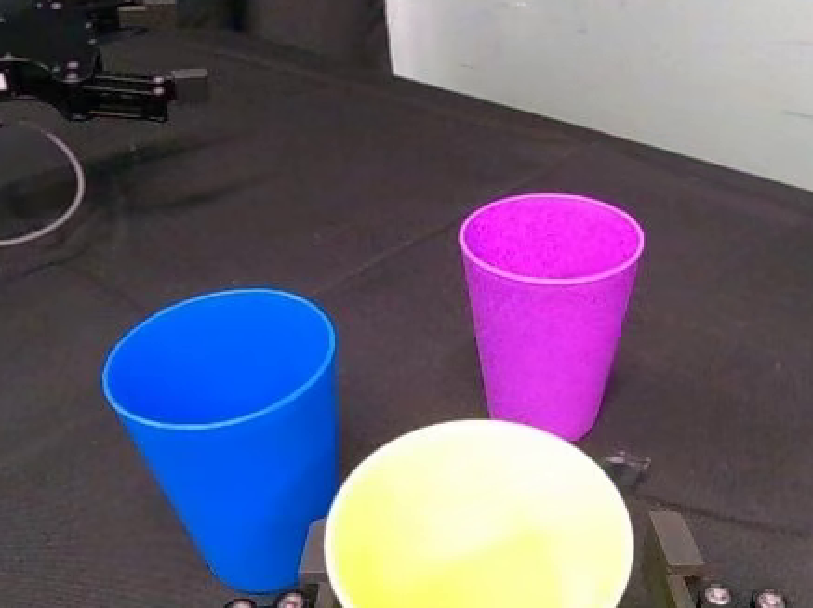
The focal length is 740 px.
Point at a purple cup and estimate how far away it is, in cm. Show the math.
Location: (551, 311)
Edge pixels: (467, 290), (620, 329)
Apparent size = sqrt((620 - 467)**2 + (329 - 290)**2) = 158 px
Real size ~ 5.5 cm
Distance = focal length * real size / apparent size = 740 * 5.5 / 158 = 25.8 cm
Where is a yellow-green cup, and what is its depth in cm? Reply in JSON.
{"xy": [480, 558], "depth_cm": 19.1}
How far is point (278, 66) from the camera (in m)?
0.719
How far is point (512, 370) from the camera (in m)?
0.262
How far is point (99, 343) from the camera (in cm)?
35.1
